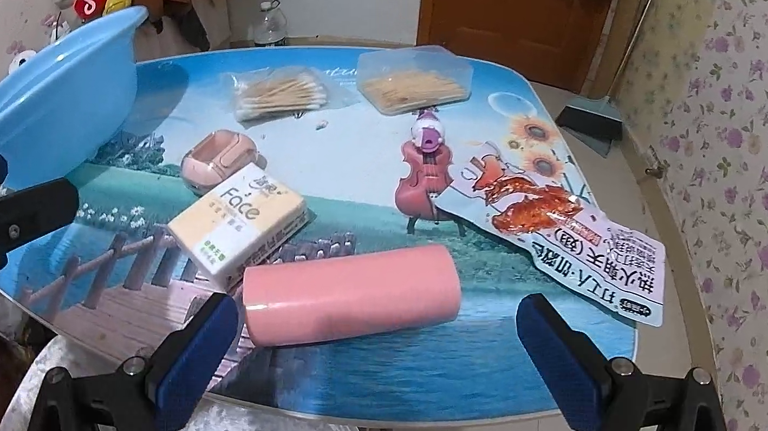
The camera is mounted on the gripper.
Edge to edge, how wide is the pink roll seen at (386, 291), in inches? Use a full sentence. The pink roll seen at (386, 291) is roughly 1.3 in across.
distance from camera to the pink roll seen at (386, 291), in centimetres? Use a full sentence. From where the picture was taken, the pink roll seen at (386, 291) is about 12.6 cm away.
